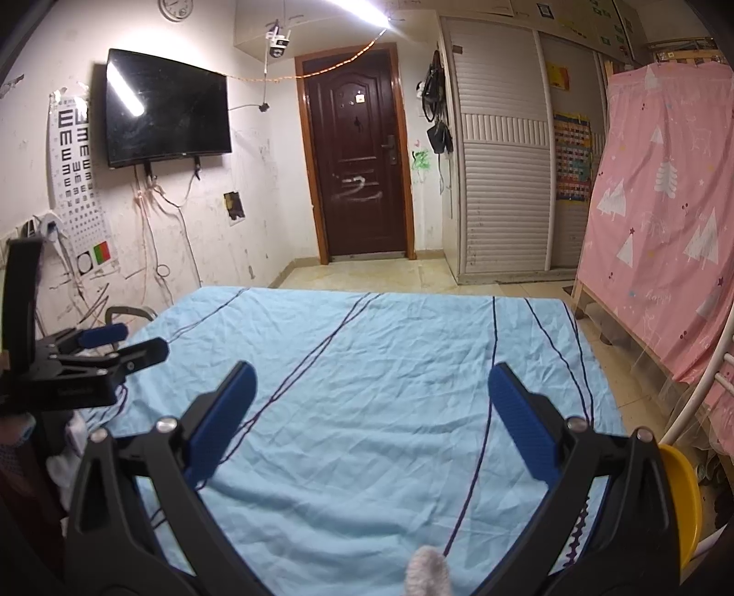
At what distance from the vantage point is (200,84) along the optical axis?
3.452ft

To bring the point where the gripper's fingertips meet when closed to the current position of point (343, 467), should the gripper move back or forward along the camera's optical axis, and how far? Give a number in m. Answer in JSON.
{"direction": "forward", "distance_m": 0.026}

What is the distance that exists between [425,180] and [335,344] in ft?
7.639

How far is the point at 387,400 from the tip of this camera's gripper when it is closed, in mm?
95

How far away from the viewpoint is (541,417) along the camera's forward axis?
69 mm

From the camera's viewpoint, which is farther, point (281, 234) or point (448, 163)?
point (281, 234)

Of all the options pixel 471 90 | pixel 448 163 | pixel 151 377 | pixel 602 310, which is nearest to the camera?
pixel 151 377

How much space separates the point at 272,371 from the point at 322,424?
8.6 centimetres

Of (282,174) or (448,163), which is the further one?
(282,174)

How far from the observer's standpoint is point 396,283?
86.05 inches

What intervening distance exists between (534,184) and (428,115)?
34.93 inches

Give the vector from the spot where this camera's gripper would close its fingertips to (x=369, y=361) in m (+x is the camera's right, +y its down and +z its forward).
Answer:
(-0.004, 0.030, 0.127)

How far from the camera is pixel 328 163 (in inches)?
93.14

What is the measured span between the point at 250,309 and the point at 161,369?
154 millimetres

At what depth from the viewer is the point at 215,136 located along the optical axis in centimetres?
130.5

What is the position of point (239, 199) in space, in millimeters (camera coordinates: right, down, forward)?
(-932, -631, 1767)

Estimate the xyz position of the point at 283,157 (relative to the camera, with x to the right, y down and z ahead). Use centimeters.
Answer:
(-81.0, -120.7, 230.3)

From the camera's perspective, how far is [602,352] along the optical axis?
1.130m

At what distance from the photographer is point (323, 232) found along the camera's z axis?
2.607 metres

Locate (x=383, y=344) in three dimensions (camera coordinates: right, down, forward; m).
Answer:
(0.011, 0.055, 0.276)

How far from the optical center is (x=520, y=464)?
137 millimetres

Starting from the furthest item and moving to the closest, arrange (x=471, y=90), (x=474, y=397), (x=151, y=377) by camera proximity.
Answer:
(x=471, y=90) → (x=151, y=377) → (x=474, y=397)

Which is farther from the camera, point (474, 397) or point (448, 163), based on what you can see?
point (448, 163)

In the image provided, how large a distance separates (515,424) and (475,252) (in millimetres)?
2009

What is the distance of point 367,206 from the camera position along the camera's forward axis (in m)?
2.511

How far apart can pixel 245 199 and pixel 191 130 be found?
0.772 metres

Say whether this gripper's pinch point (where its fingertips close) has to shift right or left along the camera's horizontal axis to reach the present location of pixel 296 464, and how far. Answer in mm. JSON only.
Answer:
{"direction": "left", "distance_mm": 51}
